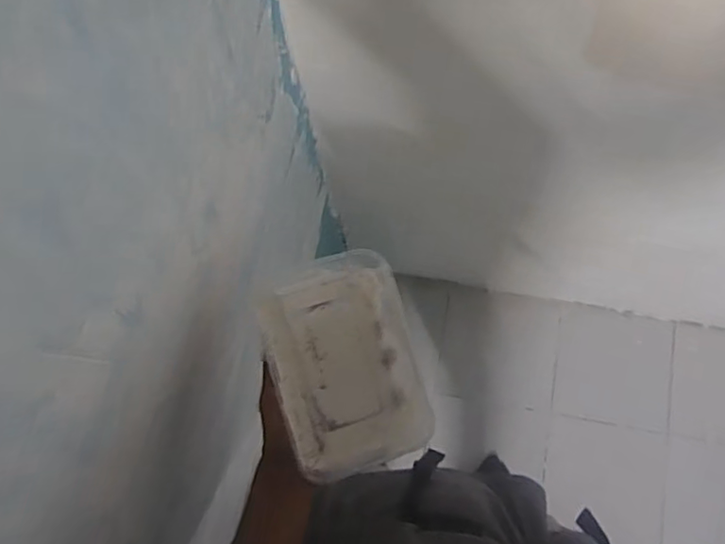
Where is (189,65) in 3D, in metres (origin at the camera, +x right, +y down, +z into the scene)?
(-0.119, -0.143, 0.426)

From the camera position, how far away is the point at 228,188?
553 mm

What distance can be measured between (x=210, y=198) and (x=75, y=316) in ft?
0.634

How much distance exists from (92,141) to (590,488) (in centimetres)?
157.0

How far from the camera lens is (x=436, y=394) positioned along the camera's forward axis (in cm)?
155.0

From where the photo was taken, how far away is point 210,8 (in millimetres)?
442

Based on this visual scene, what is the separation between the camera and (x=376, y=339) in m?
0.564

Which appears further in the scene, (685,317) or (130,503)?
(685,317)

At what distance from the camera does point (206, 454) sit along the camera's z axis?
2.083 ft

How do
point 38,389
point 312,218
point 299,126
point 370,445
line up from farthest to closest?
1. point 312,218
2. point 299,126
3. point 370,445
4. point 38,389

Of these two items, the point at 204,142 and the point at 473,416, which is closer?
the point at 204,142

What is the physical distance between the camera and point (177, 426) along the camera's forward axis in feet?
1.740

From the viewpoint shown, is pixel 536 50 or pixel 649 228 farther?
pixel 649 228

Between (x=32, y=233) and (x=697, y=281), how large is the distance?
5.559 feet

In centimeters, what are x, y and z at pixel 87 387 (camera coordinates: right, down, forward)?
(-16.0, 6.7, 36.4)

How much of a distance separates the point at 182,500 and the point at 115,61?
0.418 metres

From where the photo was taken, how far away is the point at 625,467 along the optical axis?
5.181ft

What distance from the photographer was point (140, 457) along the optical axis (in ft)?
1.502

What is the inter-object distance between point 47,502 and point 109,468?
2.54 inches

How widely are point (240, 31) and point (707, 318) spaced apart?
1.569m

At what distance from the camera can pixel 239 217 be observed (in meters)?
0.603

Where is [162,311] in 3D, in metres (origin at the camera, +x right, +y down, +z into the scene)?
(-0.145, 0.029, 0.452)

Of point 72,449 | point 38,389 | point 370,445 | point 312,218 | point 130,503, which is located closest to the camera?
point 38,389
